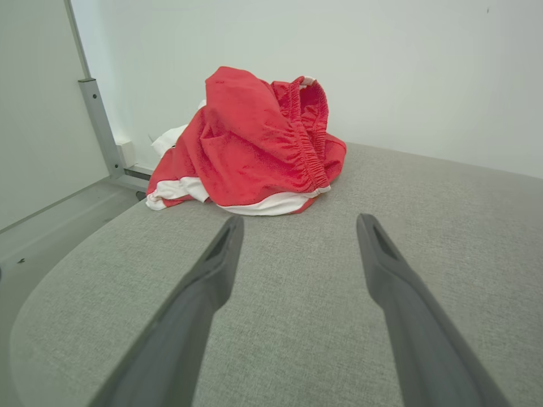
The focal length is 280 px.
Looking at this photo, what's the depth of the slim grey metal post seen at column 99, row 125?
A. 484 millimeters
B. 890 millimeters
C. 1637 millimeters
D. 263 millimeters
B. 890 millimeters
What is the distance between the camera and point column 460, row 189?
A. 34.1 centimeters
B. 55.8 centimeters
A. 34.1 centimeters
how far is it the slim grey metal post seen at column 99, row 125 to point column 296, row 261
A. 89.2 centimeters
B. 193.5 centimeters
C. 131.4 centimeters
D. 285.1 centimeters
A. 89.2 centimeters
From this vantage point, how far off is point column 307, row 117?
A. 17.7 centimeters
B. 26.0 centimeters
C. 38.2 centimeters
C. 38.2 centimeters
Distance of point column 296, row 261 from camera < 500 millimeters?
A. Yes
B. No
A. Yes
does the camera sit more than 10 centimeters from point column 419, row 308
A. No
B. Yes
A. No
